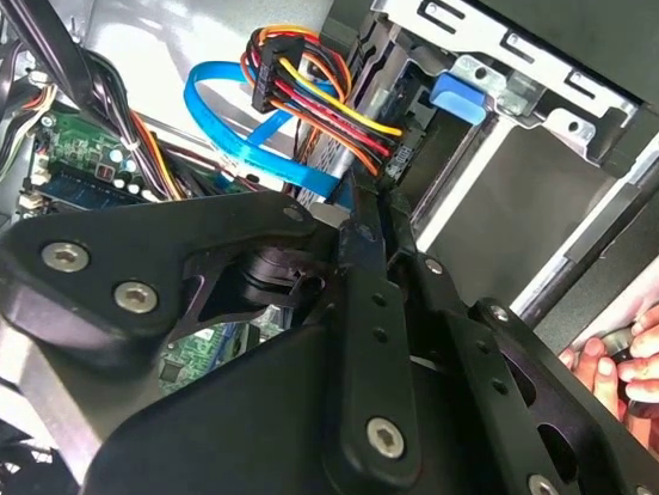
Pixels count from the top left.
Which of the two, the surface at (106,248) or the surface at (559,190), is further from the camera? The surface at (559,190)
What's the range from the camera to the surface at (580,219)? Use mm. Approximately 160mm
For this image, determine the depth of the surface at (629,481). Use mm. Approximately 82mm
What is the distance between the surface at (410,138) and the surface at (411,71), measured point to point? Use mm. Approximately 22mm
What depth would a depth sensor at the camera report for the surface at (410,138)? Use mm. Approximately 148mm
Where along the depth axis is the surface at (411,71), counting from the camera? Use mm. Approximately 149mm
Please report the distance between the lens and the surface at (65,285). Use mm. Approximately 69mm
